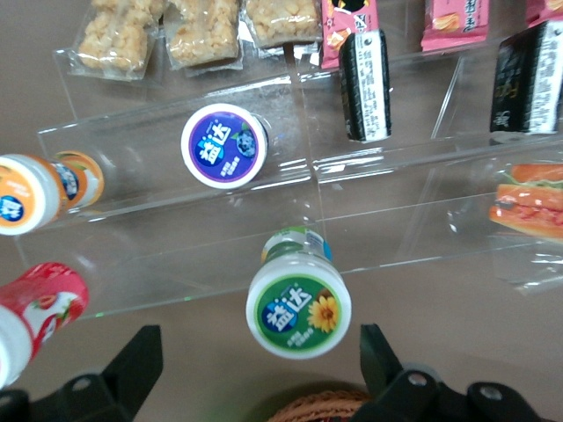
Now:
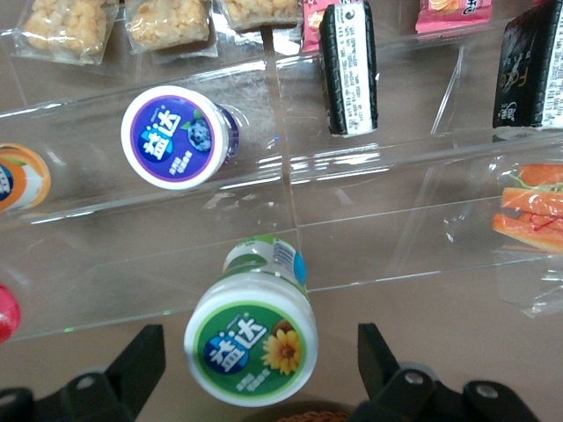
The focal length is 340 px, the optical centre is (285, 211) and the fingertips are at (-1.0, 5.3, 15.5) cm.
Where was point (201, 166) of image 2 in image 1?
[247, 169]
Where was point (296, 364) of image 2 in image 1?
[333, 324]
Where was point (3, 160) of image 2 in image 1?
[71, 165]
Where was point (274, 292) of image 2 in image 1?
[316, 267]
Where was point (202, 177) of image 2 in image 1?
[248, 178]
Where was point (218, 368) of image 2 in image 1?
[273, 328]
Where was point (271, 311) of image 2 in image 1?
[315, 282]
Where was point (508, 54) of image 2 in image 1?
[502, 70]
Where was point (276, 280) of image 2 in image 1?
[316, 259]
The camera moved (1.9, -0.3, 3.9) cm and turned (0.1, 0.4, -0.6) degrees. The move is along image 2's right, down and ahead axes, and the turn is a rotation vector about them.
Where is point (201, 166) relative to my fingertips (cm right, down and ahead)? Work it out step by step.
Match in image 1: (247, 169)
Lens distortion: small
Without the rotation = (247, 169) rotated by (-0.1, -0.4, 0.6) degrees = (245, 169)
Parallax in x = 245 − 201 = 44 px
Pixels from centre = 245 − 285 = -40 px
Depth = (focal length × move right − pixels from centre × move ahead) ÷ parallax = (340 × 1.9 − (-40) × 3.9) ÷ 44 = (646 − (-156)) ÷ 44 = 802 ÷ 44 = 18.2 cm
Right of the camera = (x − centre x) × depth ÷ focal length = (201 − 285) × 18.2 ÷ 340 = -4.5 cm
Down from the camera = (y − centre y) × depth ÷ focal length = (166 − 211) × 18.2 ÷ 340 = -2.4 cm
From the fingertips = (right, down, depth) − fingertips = (-4.5, -2.4, 18.2) − (-1.0, 5.3, 15.5) = (-3.5, -7.7, 2.7) cm
If I closed now, would that point be between the fingertips? no
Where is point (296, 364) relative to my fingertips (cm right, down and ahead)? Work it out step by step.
Match in image 1: (333, 324)
Lens distortion: small
Without the rotation = (333, 324) rotated by (-0.1, -0.4, 0.6) degrees = (329, 325)
Parallax in y = 325 − 364 = -39 px
Pixels from centre = 325 − 211 = 114 px
Depth = (focal length × move down − pixels from centre × move ahead) ÷ parallax = (340 × (-0.3) − 114 × 3.9) ÷ (-39) = (-102 − 444.6) ÷ (-39) = -546.6 ÷ (-39) = 14.0 cm
Right of the camera = (x − centre x) × depth ÷ focal length = (296 − 285) × 14.0 ÷ 340 = 0.5 cm
Down from the camera = (y − centre y) × depth ÷ focal length = (364 − 211) × 14.0 ÷ 340 = 6.3 cm
From the fingertips = (right, down, depth) − fingertips = (0.5, 6.3, 14.0) − (-1.0, 5.3, 15.5) = (1.5, 1.0, -1.5) cm
If I closed now, would that point be between the fingertips? yes
